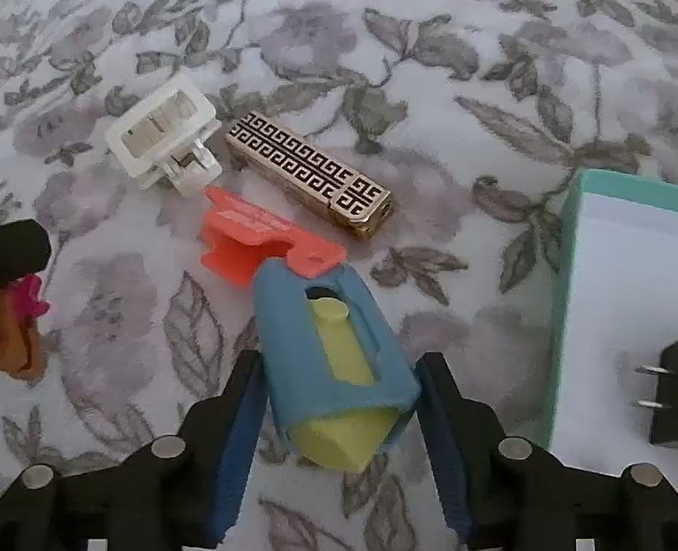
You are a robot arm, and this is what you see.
* **distance camera to the spot at pixel column 584, row 138:** 18.3 cm
* **camera depth of the spot at pixel column 378, row 232:** 18.1 cm
* **real distance the yellow slider located at column 336, row 365 to the spot at pixel column 393, row 371:** 1.3 cm
* **the yellow slider located at column 336, row 365 depth:** 10.3 cm
* **direct distance the spot at pixel column 584, row 138–the spot at pixel column 588, row 41:** 7.9 cm
* **camera-to-spot at pixel column 356, row 367 distance:** 10.3 cm
* **the spot at pixel column 181, row 329 or the spot at pixel column 26, row 25 farther away:** the spot at pixel column 26, row 25
